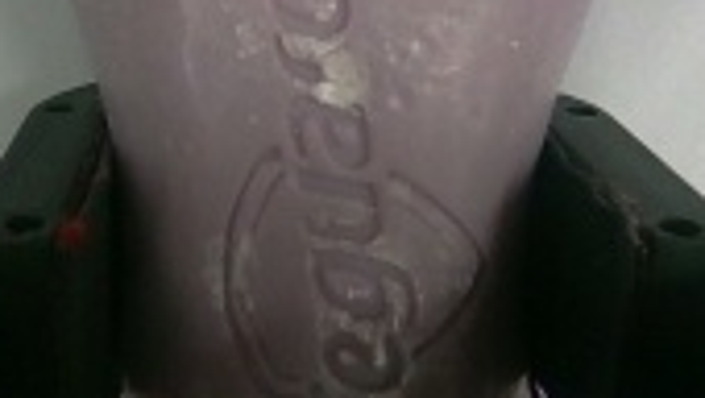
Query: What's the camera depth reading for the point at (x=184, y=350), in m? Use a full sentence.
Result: Relative to the camera, the point at (x=184, y=350) sits at a depth of 0.079 metres.
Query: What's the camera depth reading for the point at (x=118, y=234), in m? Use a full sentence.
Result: Relative to the camera, the point at (x=118, y=234) sits at a depth of 0.084 metres.
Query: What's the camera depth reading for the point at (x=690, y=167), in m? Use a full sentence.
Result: Relative to the camera, the point at (x=690, y=167) sits at a depth of 0.120 metres.
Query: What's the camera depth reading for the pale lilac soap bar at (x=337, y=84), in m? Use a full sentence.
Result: Relative to the camera, the pale lilac soap bar at (x=337, y=84) sits at a depth of 0.072 metres.
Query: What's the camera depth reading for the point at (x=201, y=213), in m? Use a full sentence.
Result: Relative to the camera, the point at (x=201, y=213) sits at a depth of 0.076 metres.
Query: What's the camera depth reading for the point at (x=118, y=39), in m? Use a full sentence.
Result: Relative to the camera, the point at (x=118, y=39) sits at a depth of 0.076 metres.
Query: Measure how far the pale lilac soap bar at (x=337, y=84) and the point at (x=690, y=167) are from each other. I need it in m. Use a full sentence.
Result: The direct distance between the pale lilac soap bar at (x=337, y=84) and the point at (x=690, y=167) works out to 0.064 metres.
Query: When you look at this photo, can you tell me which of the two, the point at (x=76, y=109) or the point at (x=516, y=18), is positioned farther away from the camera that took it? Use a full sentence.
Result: From the camera's viewpoint, the farther of the point at (x=76, y=109) and the point at (x=516, y=18) is the point at (x=76, y=109).
